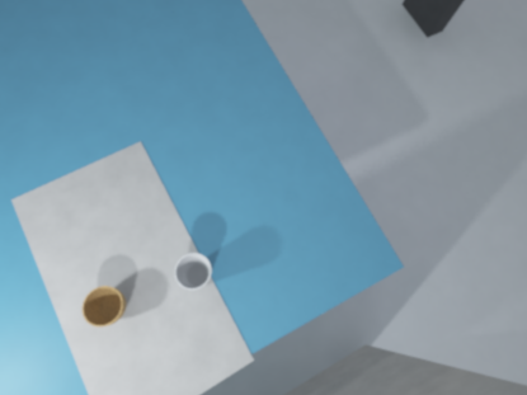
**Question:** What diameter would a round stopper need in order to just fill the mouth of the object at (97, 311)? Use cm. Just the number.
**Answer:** 7.6

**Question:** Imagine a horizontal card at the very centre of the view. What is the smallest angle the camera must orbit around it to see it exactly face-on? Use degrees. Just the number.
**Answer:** 18

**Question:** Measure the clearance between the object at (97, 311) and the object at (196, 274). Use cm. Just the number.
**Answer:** 12.0

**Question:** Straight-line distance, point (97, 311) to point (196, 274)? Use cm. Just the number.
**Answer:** 22.6

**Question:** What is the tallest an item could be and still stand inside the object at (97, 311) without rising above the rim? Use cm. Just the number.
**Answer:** 6.0

